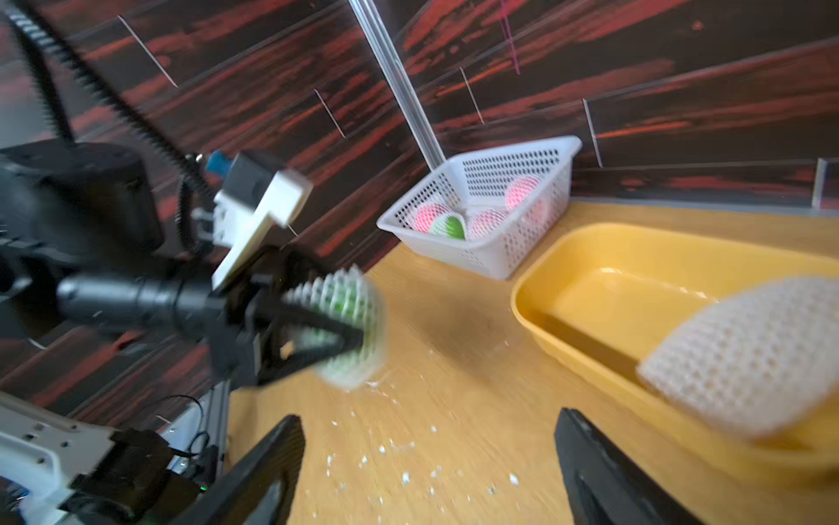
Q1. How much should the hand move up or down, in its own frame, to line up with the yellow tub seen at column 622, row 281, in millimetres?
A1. Down: 90 mm.

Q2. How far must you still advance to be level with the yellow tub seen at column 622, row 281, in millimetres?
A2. Approximately 243 mm.

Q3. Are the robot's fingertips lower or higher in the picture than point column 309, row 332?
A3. Lower.

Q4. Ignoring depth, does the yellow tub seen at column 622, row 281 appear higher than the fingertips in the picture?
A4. Yes.

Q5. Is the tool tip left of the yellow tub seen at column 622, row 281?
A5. yes

